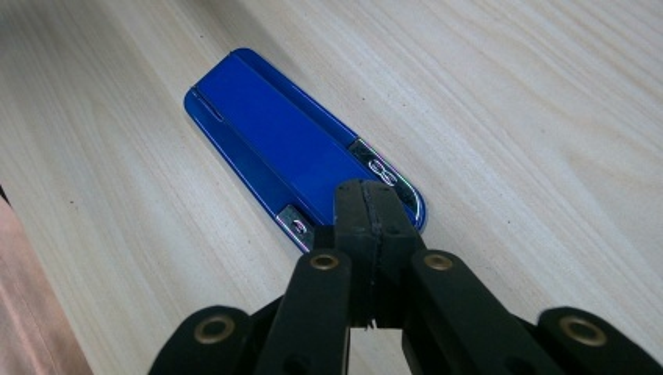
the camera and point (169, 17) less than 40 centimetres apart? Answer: Yes
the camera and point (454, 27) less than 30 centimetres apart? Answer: Yes
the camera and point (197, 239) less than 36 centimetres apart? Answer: Yes
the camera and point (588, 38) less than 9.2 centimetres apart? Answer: No
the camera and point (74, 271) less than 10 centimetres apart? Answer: No
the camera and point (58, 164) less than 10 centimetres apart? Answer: No
